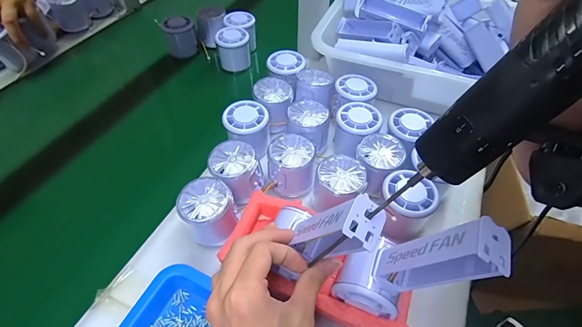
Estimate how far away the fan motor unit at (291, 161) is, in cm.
40.2
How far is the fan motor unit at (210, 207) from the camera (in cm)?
35.9
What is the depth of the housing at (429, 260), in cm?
25.9
